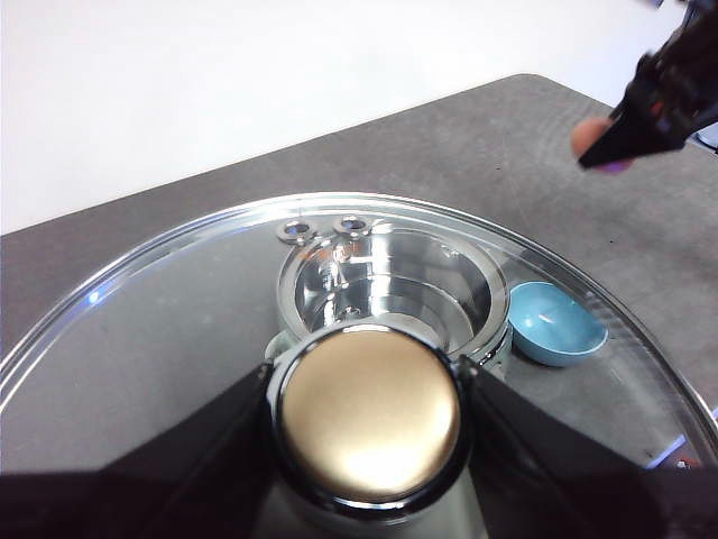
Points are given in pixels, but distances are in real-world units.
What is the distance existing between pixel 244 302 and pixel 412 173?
43.1 cm

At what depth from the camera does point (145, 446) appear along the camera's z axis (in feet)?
0.28

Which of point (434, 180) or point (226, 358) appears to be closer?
point (226, 358)

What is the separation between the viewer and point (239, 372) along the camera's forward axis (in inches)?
22.41

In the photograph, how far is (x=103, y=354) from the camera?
1.874ft

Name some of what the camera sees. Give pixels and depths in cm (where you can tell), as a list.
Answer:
- steamer [393, 281]
- glass lid [134, 313]
- egg [588, 137]
- plate [555, 323]: 62.7 cm

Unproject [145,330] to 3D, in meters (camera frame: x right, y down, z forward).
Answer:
(-0.256, 0.070, 0.590)

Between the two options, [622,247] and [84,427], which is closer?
[84,427]

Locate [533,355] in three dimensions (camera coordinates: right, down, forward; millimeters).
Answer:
(188, 97, 578)

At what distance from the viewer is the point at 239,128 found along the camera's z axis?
35.86 inches

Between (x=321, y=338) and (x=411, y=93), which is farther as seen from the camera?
(x=411, y=93)

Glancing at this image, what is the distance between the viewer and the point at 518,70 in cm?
121.3

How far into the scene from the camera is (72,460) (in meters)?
0.49

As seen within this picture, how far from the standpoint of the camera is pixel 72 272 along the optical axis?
0.73 m

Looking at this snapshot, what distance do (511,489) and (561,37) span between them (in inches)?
53.46

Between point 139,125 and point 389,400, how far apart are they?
2.751 feet

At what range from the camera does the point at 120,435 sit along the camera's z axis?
519 mm

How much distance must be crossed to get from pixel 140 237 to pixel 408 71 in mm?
612
